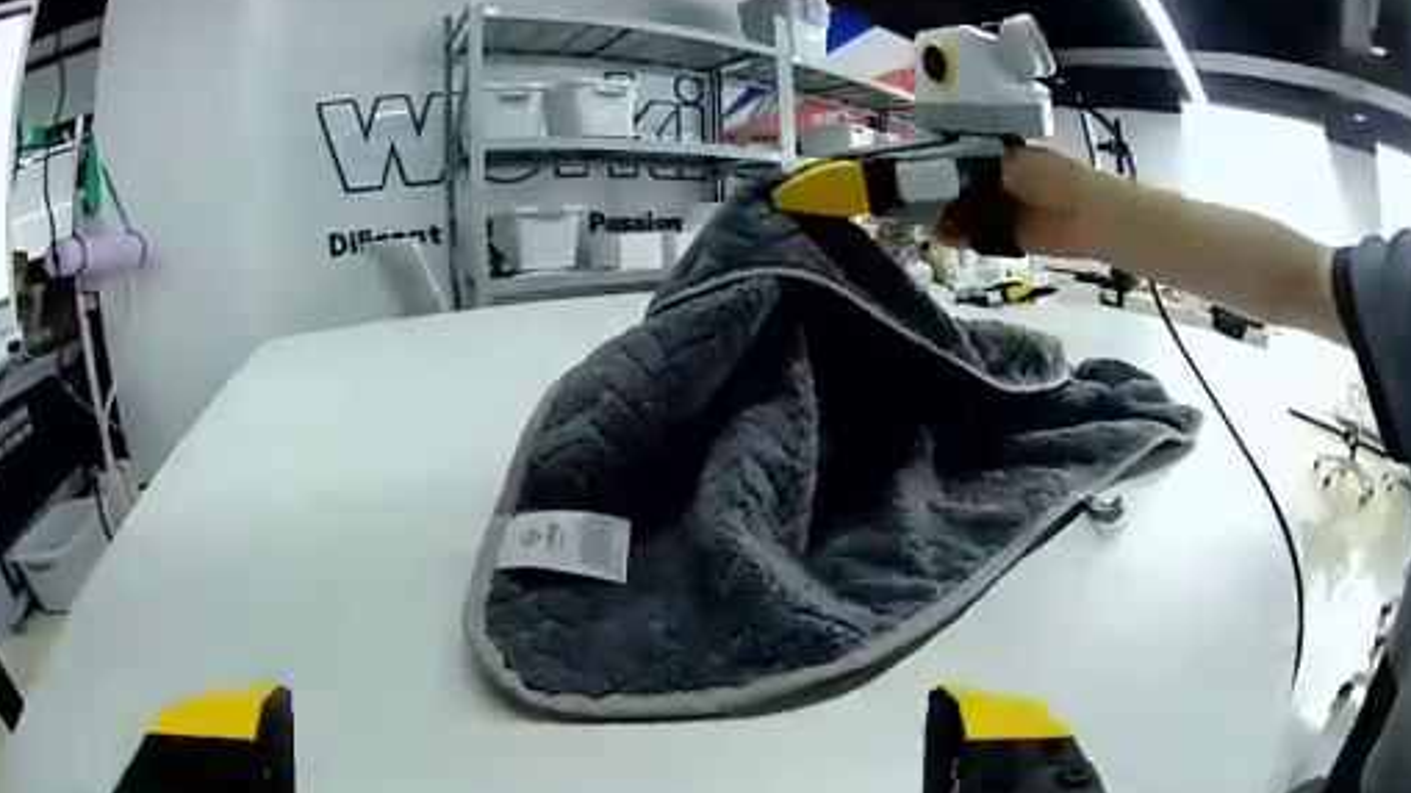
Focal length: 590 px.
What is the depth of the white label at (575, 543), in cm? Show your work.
True size: about 4.7 cm
Edge pixels: (503, 535), (627, 550)
Apparent size = sqrt((627 - 503)^2 + (550 - 535)^2) = 125 px
Distance = focal length * true size / apparent size = 590 * 4.7 / 125 = 22.2 cm
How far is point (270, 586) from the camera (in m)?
0.227
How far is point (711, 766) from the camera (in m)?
0.146
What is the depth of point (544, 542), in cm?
21.3
